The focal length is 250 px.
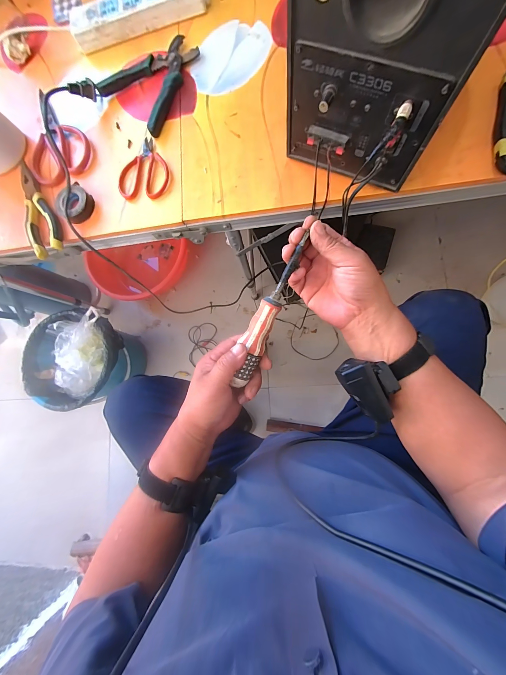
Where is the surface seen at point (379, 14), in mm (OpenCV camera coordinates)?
(104, -265, 205)

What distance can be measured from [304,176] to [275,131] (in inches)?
3.42

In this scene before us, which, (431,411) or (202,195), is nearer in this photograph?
(431,411)

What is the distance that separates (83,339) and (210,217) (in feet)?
1.902

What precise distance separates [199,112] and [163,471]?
0.525 m

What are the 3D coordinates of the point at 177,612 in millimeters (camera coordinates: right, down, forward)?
(-54, 198, 180)

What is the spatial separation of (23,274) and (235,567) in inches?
35.97

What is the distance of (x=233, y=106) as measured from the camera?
1.295 ft

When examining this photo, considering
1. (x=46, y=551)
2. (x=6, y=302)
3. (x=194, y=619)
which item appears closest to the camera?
(x=194, y=619)

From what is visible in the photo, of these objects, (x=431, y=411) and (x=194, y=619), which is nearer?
(x=194, y=619)

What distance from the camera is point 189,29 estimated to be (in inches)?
16.07

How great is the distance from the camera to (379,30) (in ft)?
0.689

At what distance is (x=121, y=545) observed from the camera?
0.267m

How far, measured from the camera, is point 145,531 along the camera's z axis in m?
0.274

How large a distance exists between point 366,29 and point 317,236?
0.162 m

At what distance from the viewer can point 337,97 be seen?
263 millimetres

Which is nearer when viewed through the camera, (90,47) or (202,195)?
(202,195)

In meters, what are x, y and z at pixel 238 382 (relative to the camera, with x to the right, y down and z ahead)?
(-0.018, 0.054, 0.299)

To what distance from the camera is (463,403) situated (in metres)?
0.252

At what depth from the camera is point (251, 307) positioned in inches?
35.28

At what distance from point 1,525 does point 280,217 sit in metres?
1.509

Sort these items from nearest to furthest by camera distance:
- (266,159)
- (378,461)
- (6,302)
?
1. (378,461)
2. (266,159)
3. (6,302)

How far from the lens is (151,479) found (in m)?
0.293
